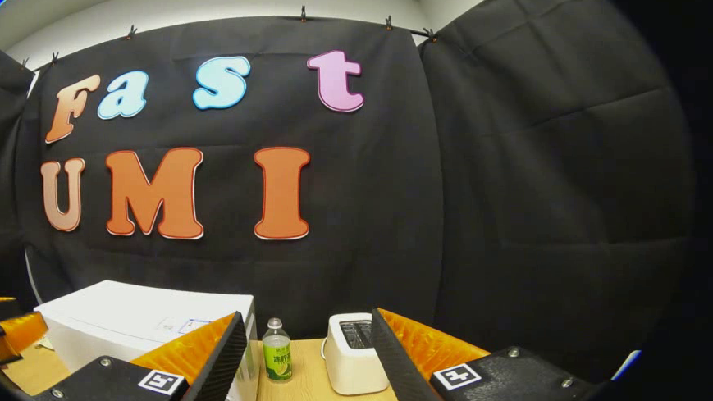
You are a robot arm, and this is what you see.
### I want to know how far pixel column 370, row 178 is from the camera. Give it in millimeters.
The depth is 826 millimeters.

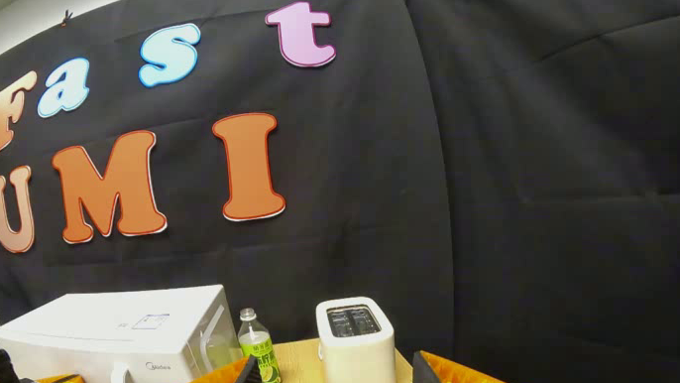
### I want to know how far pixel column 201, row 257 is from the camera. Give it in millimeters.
The depth is 743 millimeters.

